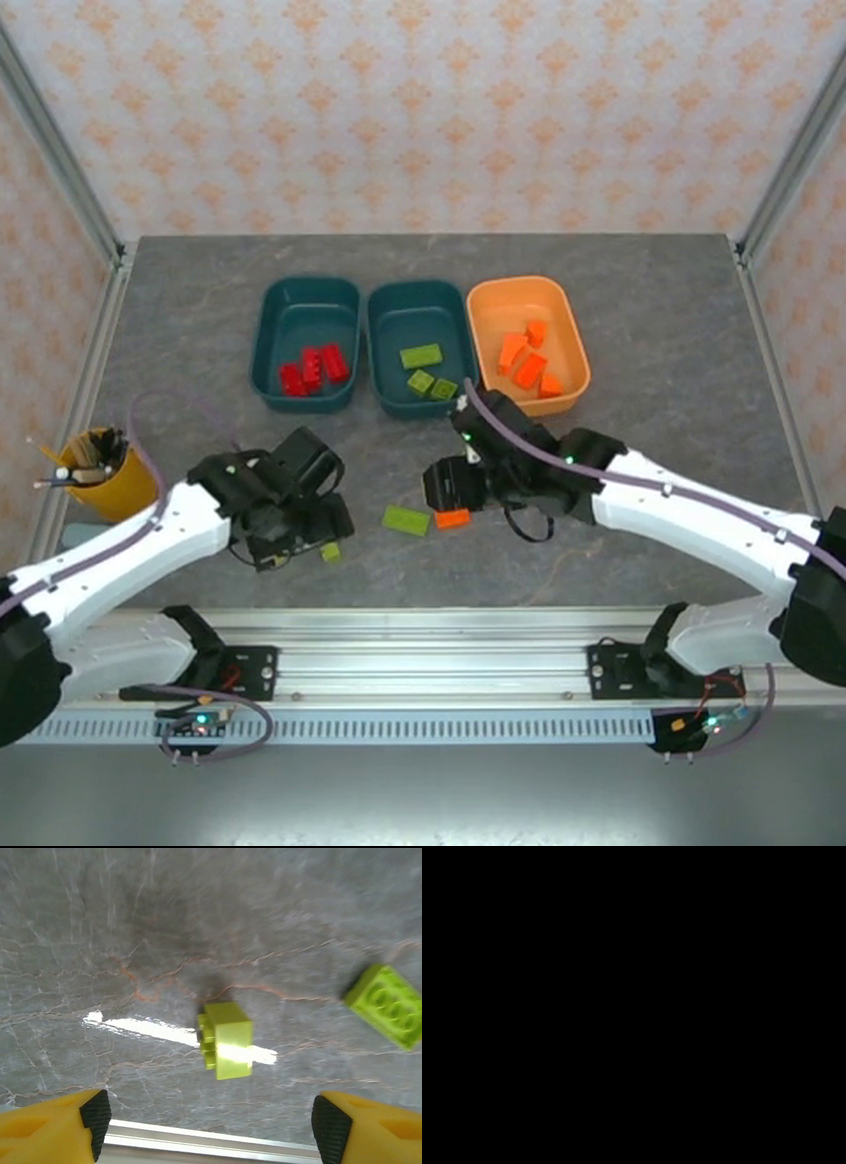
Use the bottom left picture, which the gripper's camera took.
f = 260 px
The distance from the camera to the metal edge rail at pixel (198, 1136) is 18.6 centimeters.
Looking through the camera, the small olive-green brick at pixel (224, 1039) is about 12.8 centimeters away.
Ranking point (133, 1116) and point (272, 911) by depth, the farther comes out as point (133, 1116).
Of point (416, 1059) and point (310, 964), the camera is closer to point (310, 964).
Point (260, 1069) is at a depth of 17.6 centimeters.
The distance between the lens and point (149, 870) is 12.6 centimeters.
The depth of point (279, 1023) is 16.7 centimeters.
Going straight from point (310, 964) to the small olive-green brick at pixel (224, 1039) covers 7.5 centimeters.
